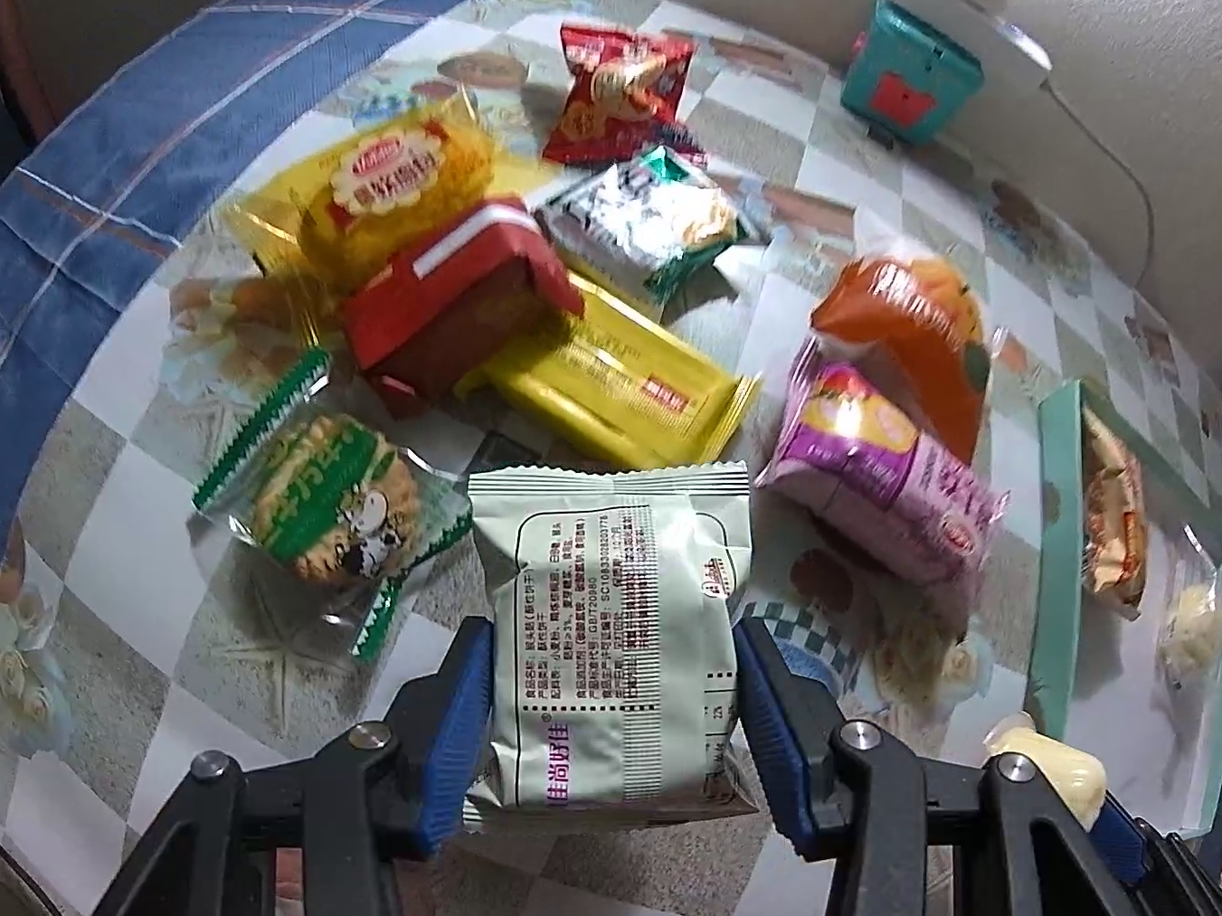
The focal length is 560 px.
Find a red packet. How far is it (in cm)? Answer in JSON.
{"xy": [477, 281], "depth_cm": 14.5}
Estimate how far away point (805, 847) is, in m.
0.064
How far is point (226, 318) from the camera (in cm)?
17.4
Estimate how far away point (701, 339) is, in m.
0.206
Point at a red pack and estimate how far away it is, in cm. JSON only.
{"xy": [622, 101], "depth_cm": 20.7}
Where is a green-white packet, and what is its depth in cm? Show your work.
Location: (612, 579)
Edges: (495, 649), (733, 645)
Size in pixels = sqrt((733 - 495)^2 + (649 - 645)^2) = 238 px
True size: about 4.9 cm
Distance from the camera = focal length * true size / size in pixels = 560 * 4.9 / 238 = 11.5 cm
